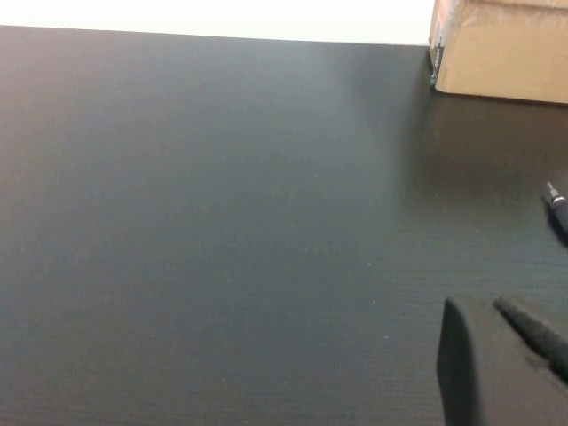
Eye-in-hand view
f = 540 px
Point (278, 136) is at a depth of 43.6 cm.
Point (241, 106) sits 47.0 cm from the camera.
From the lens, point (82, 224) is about 35.0 cm away.
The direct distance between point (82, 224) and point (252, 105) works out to 19.2 cm.
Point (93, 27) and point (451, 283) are 47.9 cm apart.
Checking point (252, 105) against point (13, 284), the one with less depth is point (13, 284).
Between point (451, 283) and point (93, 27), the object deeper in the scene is point (93, 27).
